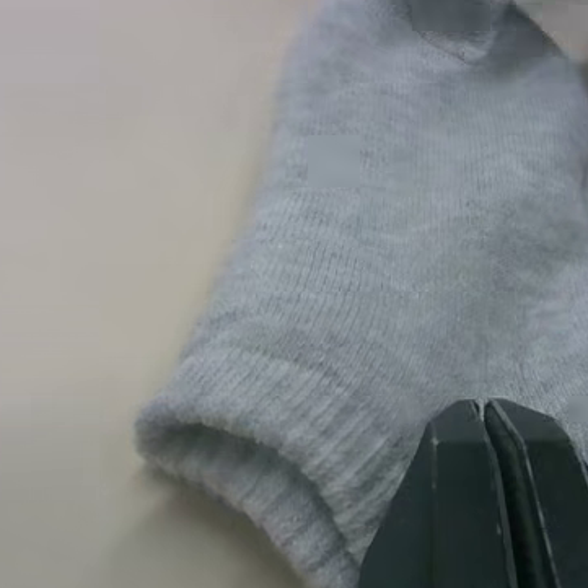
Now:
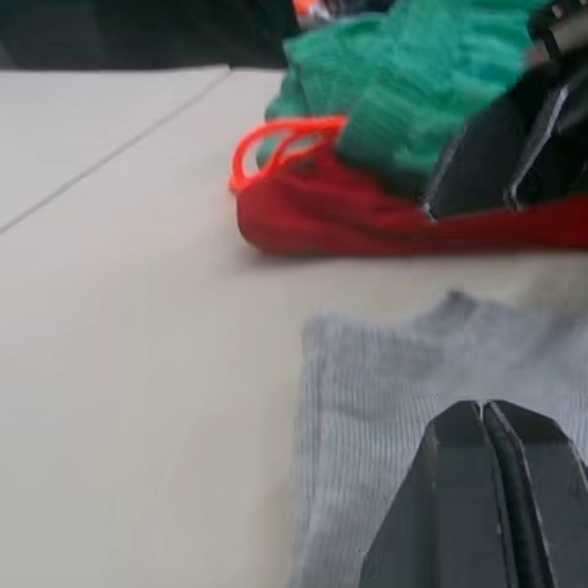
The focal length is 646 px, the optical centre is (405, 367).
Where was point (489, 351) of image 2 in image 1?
[455, 52]
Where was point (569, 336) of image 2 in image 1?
[539, 52]
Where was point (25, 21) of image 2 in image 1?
out of view
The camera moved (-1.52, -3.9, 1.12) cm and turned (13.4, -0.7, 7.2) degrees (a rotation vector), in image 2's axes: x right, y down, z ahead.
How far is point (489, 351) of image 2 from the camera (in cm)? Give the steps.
In image 1: (455, 52)
Lens distortion: small
Corrected for the turn = (455, 52) rotated by (-13.4, 0.7, -7.2) degrees = (431, 218)
Disparity in y = 218 - 351 = -133 px
Pixels from centre = 218 - 367 = -149 px
Depth = (focal length * move down - pixels from centre * move ahead) / disparity = (646 * (-3.9) - (-149) * 1.12) / (-133) = (-2519.4 - (-166.88)) / (-133) = -2352.52 / (-133) = 17.7 cm
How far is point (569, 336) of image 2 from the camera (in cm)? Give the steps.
In image 1: (539, 52)
Lens distortion: small
Corrected for the turn = (539, 52) rotated by (-13.4, 0.7, -7.2) degrees = (508, 209)
Disparity in y = 209 - 336 = -127 px
Pixels from centre = 209 - 367 = -158 px
Depth = (focal length * move down - pixels from centre * move ahead) / disparity = (646 * (-3.9) - (-158) * 1.12) / (-127) = (-2519.4 - (-176.96)) / (-127) = -2342.44 / (-127) = 18.4 cm
